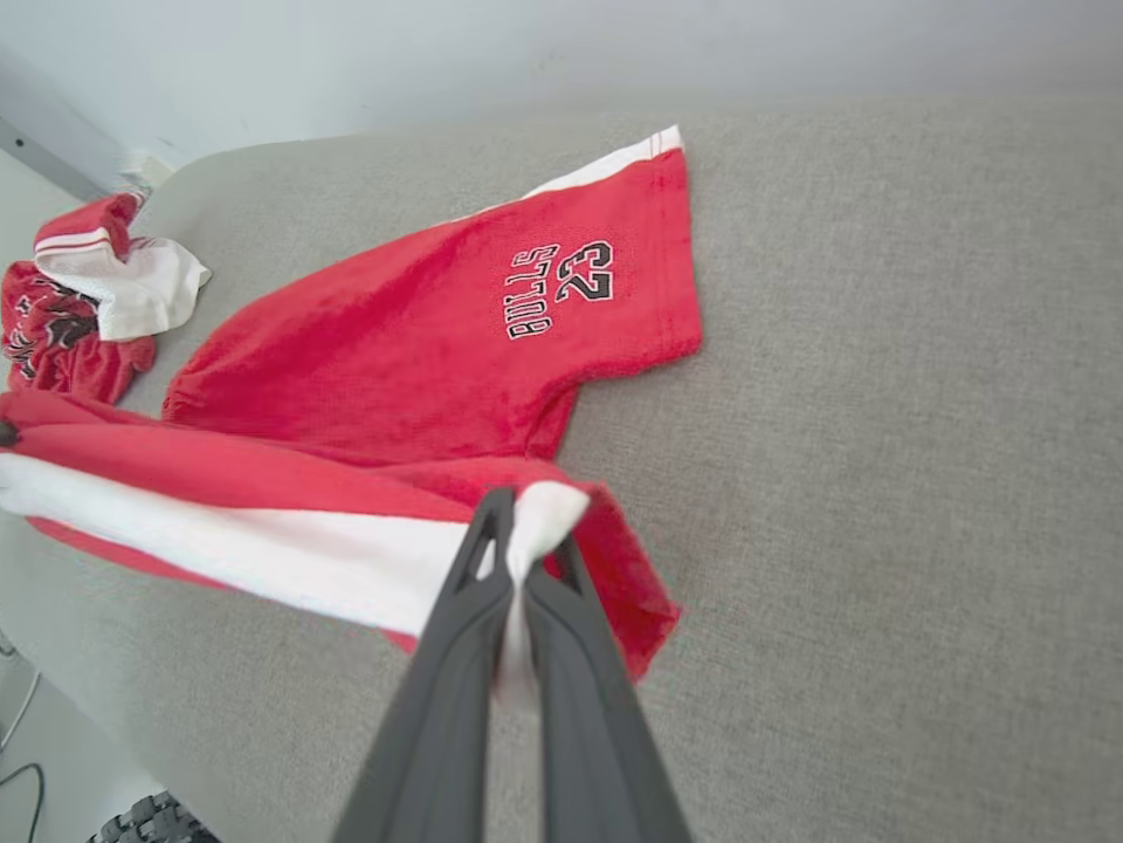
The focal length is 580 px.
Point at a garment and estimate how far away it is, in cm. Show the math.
Pixel: (137, 273)
Edges: (74, 212), (174, 326)
Apparent span = √((174 - 74)² + (326 - 212)²) = 152 px
Real span ≈ 11.0 cm
Depth = focal length × real span / apparent span = 580 × 11.0 / 152 = 42.0 cm
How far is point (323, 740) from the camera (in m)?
0.272
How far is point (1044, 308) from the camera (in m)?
0.199
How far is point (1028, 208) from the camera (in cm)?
21.3
